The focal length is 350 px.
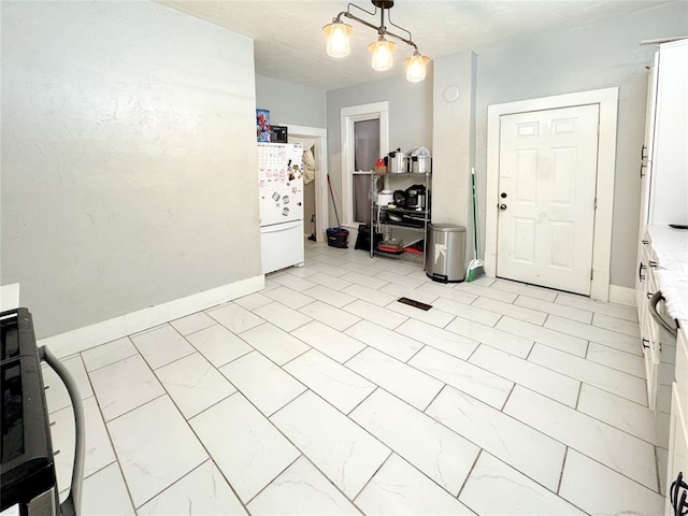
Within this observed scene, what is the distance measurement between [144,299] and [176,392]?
119cm

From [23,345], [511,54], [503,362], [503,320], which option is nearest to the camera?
[23,345]

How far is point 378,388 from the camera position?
6.90 feet

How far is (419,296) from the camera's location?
12.0 feet

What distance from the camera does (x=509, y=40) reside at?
3.54m

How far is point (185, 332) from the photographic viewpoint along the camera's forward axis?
2879 millimetres

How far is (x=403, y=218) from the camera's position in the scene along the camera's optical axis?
16.0 ft

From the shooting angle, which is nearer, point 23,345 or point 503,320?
point 23,345

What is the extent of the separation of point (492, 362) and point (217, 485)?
70.8 inches

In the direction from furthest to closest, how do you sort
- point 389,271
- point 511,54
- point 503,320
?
point 389,271 → point 511,54 → point 503,320

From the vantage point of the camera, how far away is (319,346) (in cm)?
261

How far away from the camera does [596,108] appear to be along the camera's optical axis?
10.6ft

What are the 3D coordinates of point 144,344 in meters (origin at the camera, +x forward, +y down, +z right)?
(2.69, 0.67, -1.54)

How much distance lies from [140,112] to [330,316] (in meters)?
2.28

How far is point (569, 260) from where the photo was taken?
3617 millimetres

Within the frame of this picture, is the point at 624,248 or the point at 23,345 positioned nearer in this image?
the point at 23,345

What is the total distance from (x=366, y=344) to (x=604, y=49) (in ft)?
11.1

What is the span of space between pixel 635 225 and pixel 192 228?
13.4ft

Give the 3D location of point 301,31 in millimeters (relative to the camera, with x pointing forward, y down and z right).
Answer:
(3297, -2145, -403)

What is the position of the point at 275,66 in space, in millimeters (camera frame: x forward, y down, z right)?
(4410, -2434, -866)

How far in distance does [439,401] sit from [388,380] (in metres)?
0.34

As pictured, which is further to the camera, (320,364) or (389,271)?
(389,271)

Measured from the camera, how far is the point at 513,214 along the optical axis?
3930mm
